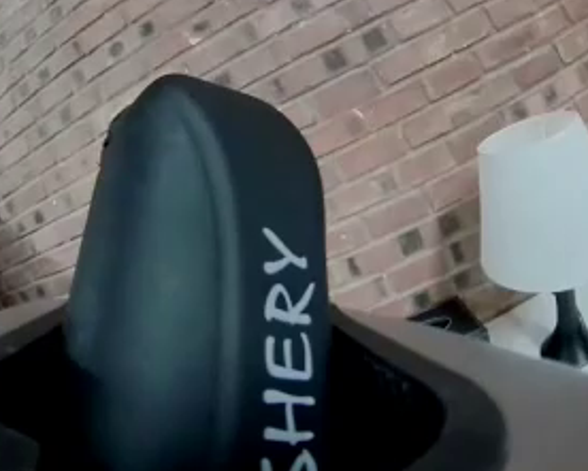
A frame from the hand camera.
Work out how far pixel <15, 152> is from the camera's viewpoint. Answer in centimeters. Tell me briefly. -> Estimated at 58.1 centimeters.
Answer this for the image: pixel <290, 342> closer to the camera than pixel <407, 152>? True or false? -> True.
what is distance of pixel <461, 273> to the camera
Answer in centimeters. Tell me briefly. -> The depth is 63.3 centimeters.
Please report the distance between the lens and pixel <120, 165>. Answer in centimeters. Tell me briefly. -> Looks like 8.2 centimeters.
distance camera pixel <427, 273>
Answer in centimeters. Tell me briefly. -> About 63.4 centimeters from the camera.
